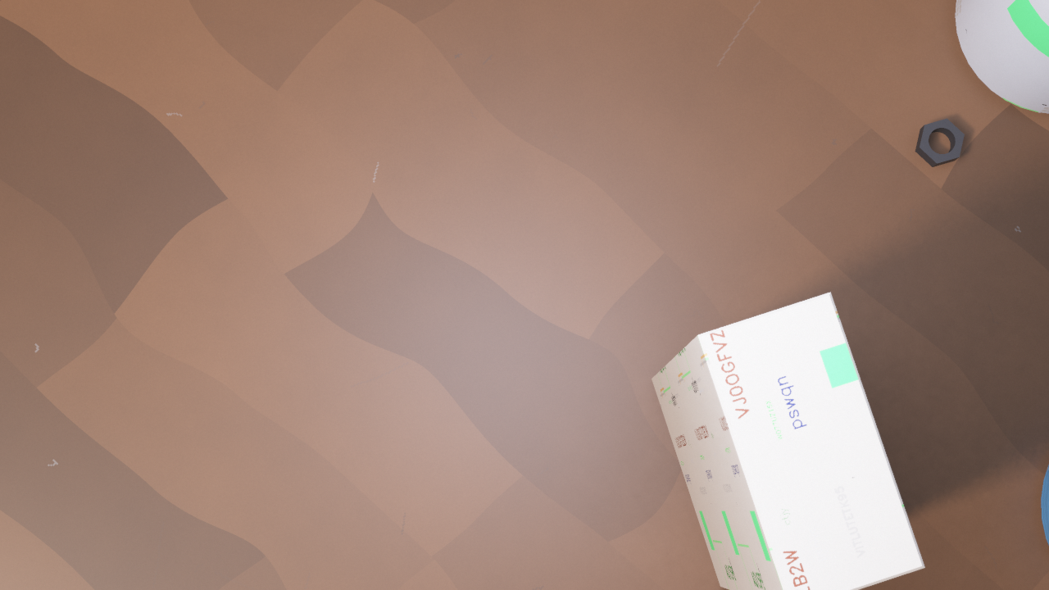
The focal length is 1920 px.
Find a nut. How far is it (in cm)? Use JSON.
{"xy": [950, 133], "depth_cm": 75.4}
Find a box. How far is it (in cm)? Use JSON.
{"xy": [785, 455], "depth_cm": 55.7}
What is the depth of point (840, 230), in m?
0.756
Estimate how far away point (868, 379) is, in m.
0.749
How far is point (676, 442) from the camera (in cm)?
73.0
